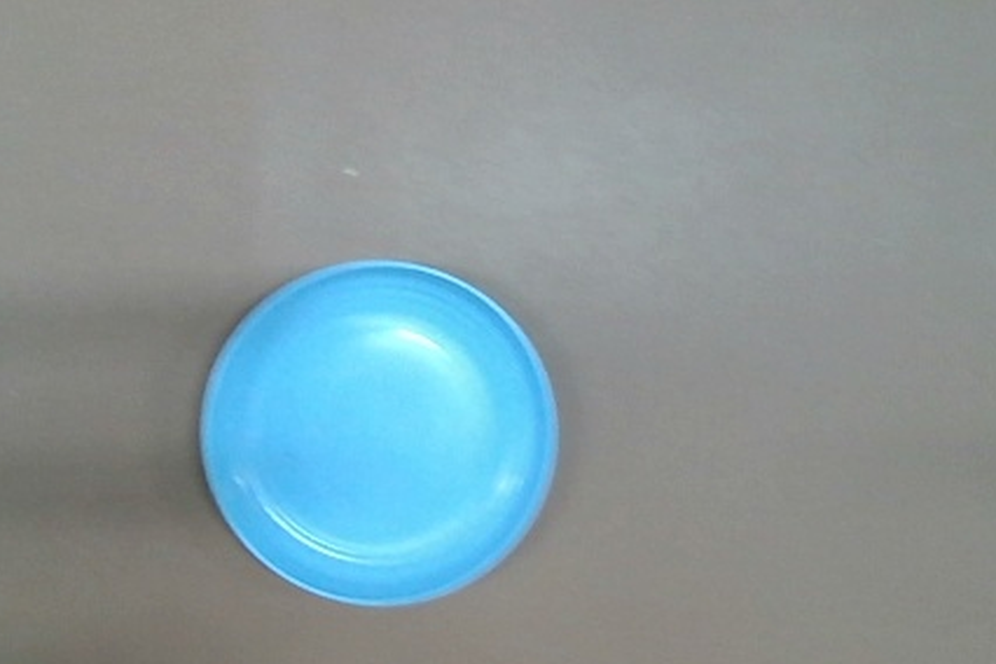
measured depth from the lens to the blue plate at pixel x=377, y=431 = 52.5 centimeters
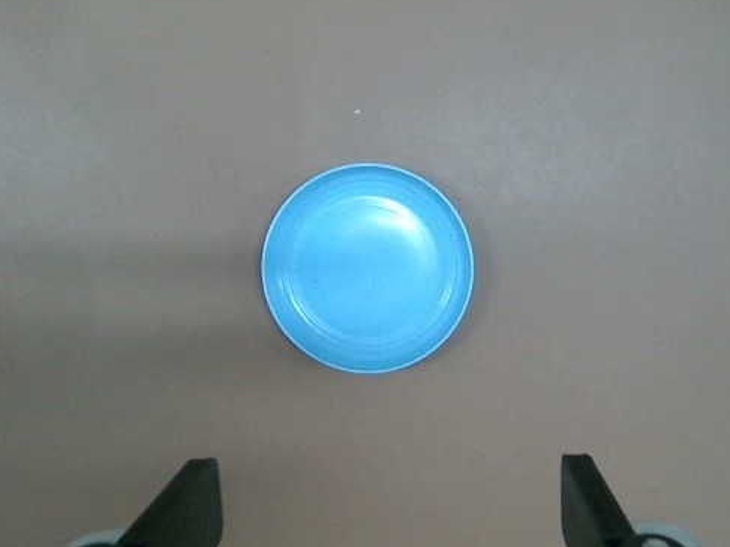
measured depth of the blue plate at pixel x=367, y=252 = 55.7 centimeters
